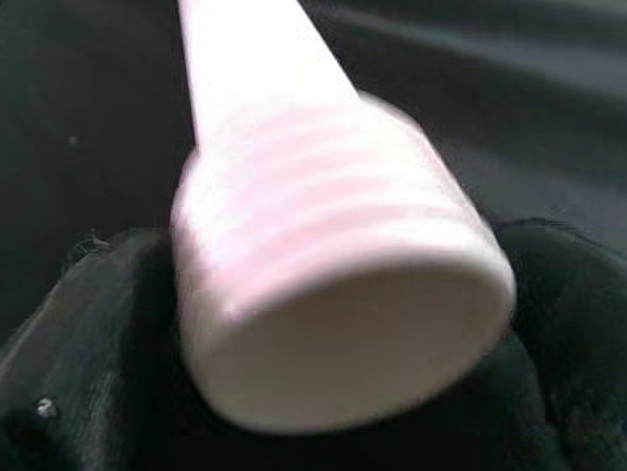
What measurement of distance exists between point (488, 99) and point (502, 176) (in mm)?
35

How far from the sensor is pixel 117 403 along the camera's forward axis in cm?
6.6

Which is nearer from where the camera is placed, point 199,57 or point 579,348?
point 579,348

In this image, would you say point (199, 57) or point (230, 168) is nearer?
point (230, 168)

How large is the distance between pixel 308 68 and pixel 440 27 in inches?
4.53

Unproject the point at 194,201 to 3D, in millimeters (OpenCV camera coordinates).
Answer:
(-19, -5, 82)

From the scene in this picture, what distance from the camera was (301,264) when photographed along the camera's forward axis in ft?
0.204

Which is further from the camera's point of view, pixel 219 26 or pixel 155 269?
pixel 219 26

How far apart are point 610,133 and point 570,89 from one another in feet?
0.073

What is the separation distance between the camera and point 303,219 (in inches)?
2.58

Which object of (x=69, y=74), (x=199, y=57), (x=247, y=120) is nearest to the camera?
(x=247, y=120)

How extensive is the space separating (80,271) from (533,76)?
0.157 metres

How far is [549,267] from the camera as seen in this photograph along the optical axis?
79mm

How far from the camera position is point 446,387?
86mm

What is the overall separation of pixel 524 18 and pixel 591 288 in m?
0.162

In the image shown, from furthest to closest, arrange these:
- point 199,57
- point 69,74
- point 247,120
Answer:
point 69,74
point 199,57
point 247,120

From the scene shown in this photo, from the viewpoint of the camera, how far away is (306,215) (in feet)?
0.216

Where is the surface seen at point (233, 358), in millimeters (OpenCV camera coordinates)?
(-11, 16, 71)

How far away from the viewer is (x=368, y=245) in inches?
2.46

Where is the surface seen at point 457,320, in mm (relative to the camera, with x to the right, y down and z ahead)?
(21, 12, 79)

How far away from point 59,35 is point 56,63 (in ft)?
0.068

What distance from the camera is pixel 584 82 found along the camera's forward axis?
0.169 m

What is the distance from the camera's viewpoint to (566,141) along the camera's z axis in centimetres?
15.3
